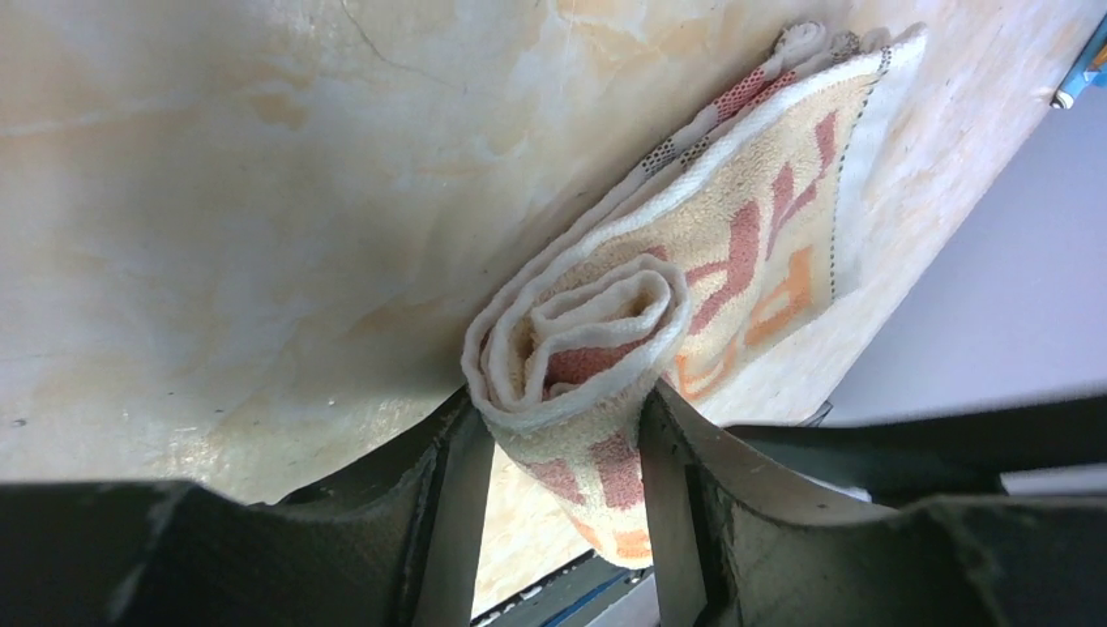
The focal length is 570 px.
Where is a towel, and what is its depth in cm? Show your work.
Position in the image: (697, 267)
Edges: (534, 479), (858, 38)
Span in the image = √((858 - 534)² + (479 - 38)²) = 547 px
Real span ≈ 14.4 cm
Depth = focal length × real span / span in the image = 570 × 14.4 / 547 = 15.0 cm
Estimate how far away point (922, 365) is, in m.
0.694
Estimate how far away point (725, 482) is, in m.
0.078
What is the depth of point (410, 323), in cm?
11.9
